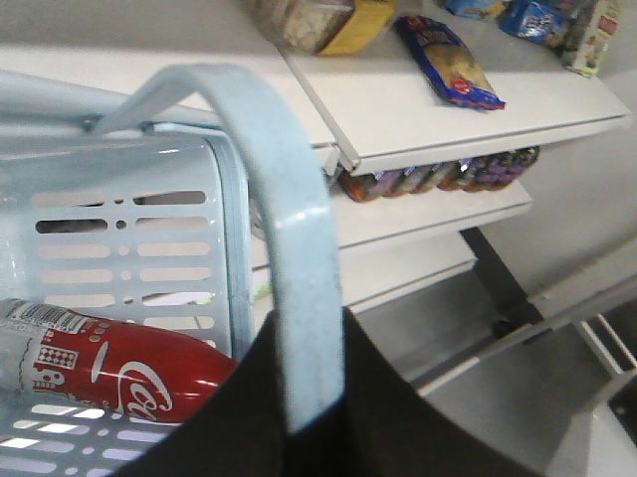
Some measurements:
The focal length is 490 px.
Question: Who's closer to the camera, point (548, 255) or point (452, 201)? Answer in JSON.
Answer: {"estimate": "point (452, 201)"}

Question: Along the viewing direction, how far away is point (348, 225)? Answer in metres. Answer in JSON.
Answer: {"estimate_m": 0.99}

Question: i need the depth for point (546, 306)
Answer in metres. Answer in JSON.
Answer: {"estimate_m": 1.57}

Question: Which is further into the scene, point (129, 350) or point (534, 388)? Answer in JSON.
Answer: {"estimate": "point (534, 388)"}

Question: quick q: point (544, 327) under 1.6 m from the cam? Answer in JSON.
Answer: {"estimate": true}

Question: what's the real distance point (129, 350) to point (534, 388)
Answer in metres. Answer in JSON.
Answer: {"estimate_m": 1.75}

